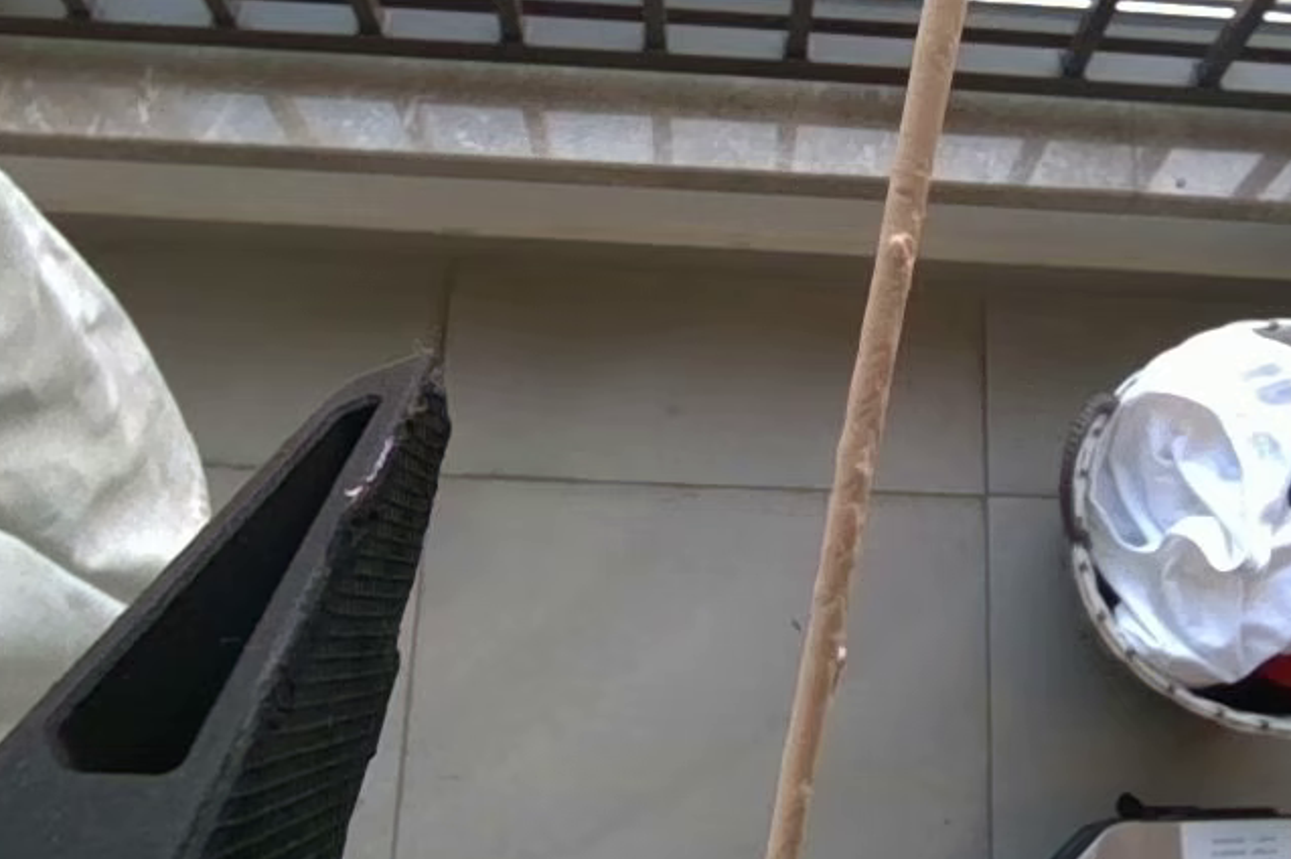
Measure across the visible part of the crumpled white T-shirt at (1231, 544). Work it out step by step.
Real span ≈ 26.2 cm
Opposite edges: (1187, 341), (1258, 665)
Apparent span = sqrt((1258 - 1187)^2 + (665 - 341)^2) = 332 px
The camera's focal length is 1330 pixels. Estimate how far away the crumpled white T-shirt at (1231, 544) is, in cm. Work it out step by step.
Depth = focal length * real span / apparent span = 1330 * 26.2 / 332 = 105.0 cm
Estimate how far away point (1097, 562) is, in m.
1.088
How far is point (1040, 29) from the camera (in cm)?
117.6
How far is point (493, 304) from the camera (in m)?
1.416
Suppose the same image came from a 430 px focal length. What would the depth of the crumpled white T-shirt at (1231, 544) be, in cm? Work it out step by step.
Depth = focal length * real span / apparent span = 430 * 26.2 / 332 = 33.9 cm
